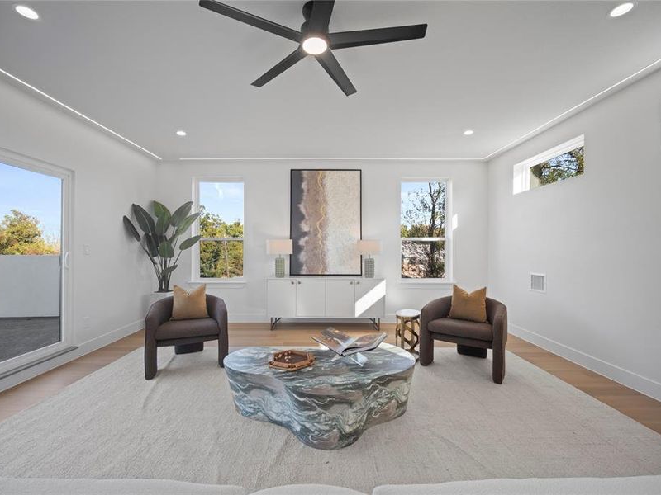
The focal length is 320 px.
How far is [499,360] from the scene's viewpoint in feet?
9.53

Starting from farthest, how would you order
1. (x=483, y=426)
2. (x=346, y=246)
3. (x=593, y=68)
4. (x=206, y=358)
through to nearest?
(x=346, y=246)
(x=206, y=358)
(x=593, y=68)
(x=483, y=426)

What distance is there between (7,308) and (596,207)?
5.72 metres

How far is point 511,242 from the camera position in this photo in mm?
4680

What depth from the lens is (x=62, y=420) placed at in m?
2.23

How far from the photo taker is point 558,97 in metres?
3.14

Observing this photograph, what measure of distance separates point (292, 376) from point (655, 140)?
11.4 feet

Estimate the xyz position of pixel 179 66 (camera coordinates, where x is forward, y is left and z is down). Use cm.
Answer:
(256, 122, -146)

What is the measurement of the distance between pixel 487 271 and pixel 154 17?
17.3 feet

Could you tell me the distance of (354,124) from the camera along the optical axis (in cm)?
375

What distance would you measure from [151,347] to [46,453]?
110cm

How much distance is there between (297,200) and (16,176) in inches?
130

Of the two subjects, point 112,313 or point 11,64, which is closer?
point 11,64

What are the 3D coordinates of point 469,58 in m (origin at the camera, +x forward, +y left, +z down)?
(2.51, -1.08, -1.47)

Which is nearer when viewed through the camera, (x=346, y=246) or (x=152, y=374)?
(x=152, y=374)

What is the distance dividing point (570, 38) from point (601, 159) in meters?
1.50

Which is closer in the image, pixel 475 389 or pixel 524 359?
pixel 475 389

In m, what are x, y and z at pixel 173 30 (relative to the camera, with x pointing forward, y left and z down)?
(2.16, 1.08, -1.48)

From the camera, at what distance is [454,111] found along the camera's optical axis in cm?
343

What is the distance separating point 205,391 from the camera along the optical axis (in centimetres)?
270

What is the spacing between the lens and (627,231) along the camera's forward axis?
296cm

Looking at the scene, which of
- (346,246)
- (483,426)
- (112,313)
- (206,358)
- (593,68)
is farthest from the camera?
(346,246)

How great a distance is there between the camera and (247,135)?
4092mm
